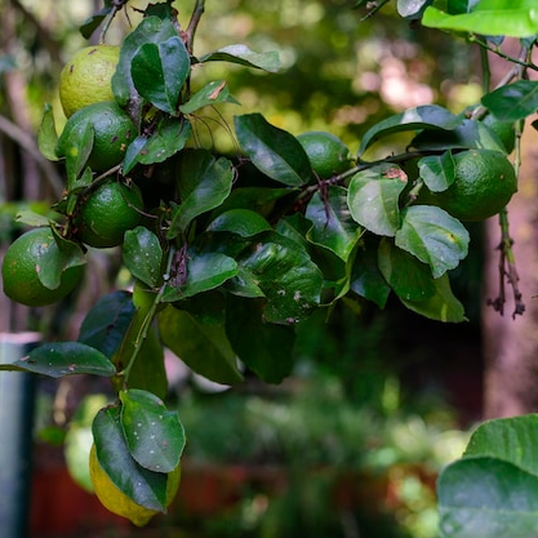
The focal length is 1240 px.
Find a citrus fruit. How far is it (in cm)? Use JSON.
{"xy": [476, 186], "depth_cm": 79.2}
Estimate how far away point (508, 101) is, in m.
0.727
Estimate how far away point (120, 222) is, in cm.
79.1
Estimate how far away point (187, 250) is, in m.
0.792
